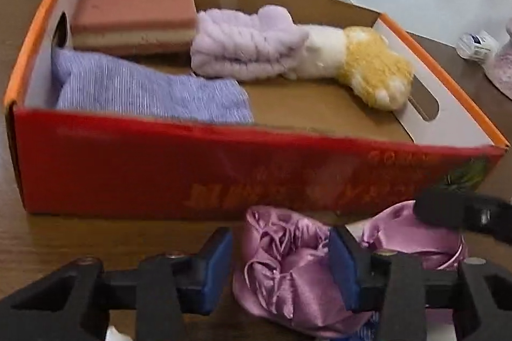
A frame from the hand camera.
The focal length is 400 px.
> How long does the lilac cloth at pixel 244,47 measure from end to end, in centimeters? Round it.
9
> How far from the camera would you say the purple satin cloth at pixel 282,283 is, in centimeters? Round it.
14
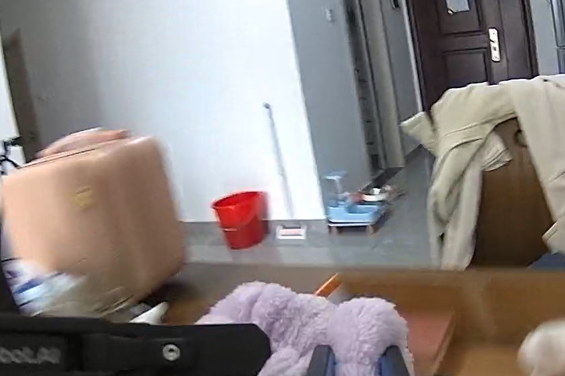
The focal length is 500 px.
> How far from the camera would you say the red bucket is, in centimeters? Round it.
299
